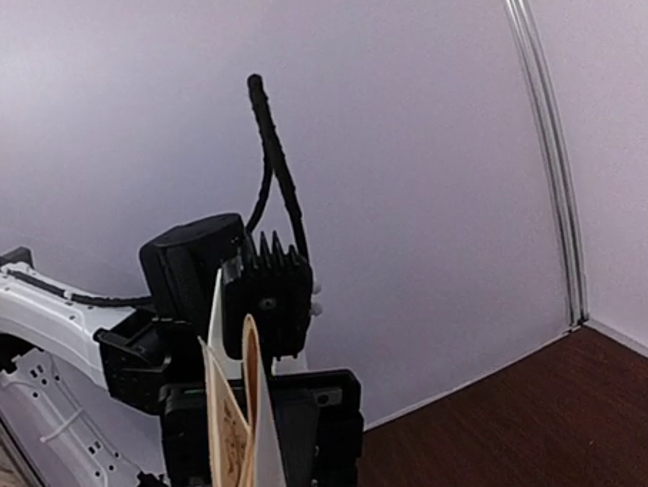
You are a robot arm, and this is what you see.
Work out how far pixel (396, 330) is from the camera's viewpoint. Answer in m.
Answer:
Somewhere near 0.748 m.
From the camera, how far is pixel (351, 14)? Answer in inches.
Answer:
Roughly 25.3 in.
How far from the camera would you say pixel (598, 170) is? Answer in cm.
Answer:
I'd say 67.5 cm.
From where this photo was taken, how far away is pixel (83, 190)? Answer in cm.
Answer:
Depth: 59.8 cm.
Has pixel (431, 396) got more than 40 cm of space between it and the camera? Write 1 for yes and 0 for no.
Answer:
1
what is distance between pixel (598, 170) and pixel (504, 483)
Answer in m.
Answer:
Roughly 0.484 m.
